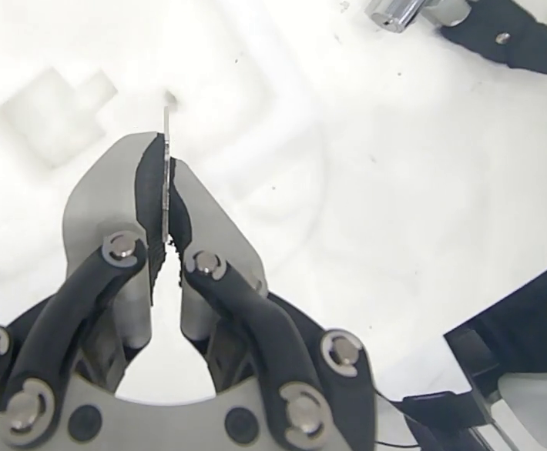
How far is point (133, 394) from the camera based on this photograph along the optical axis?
0.859 ft

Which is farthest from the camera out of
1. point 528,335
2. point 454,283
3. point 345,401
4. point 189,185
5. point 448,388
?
point 448,388

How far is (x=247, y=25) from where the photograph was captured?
176mm

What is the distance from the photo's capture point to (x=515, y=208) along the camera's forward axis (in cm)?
27.9

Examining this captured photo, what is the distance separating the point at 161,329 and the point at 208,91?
15.6 cm

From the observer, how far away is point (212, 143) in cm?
19.7

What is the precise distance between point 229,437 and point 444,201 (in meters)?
0.230

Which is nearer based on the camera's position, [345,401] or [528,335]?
[345,401]

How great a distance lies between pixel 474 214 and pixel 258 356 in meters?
0.235

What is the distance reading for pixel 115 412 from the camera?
61 mm

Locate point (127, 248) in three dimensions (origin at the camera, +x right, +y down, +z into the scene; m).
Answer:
(-0.034, 0.006, 0.084)

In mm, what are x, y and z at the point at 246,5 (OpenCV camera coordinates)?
(-10, -108, 171)

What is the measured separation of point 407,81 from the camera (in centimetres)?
21.6

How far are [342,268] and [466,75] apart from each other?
133 mm

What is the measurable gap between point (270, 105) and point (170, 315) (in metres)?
0.145

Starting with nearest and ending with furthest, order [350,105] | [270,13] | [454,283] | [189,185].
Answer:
1. [189,185]
2. [270,13]
3. [350,105]
4. [454,283]

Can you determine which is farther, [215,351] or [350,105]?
[350,105]

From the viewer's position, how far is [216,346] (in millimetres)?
92

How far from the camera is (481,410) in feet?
2.913

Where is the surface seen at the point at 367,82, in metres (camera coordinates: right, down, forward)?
(0.051, -0.077, 0.209)

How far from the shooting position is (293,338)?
0.081 m

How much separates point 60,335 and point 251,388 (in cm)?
3.7
